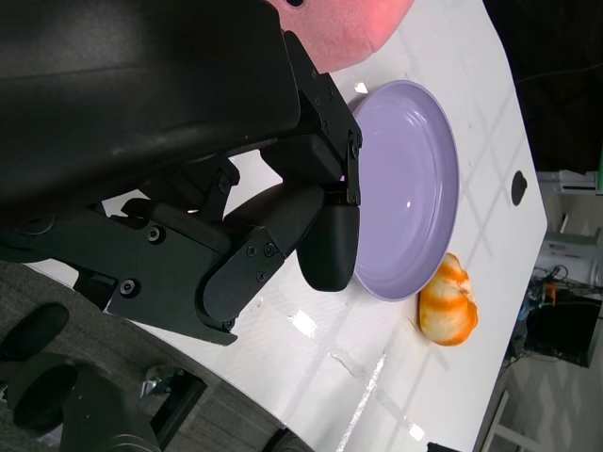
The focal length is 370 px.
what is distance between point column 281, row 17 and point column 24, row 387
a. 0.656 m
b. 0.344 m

a.

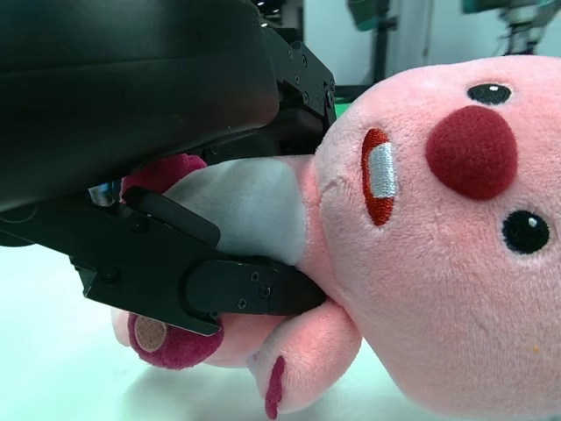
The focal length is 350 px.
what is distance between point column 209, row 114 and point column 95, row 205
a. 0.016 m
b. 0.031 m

b.

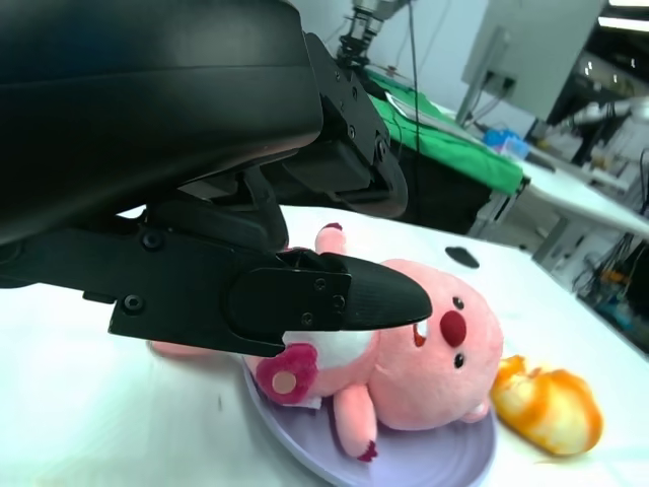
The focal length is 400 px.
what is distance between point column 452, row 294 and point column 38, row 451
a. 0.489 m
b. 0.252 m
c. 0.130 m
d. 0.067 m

b.

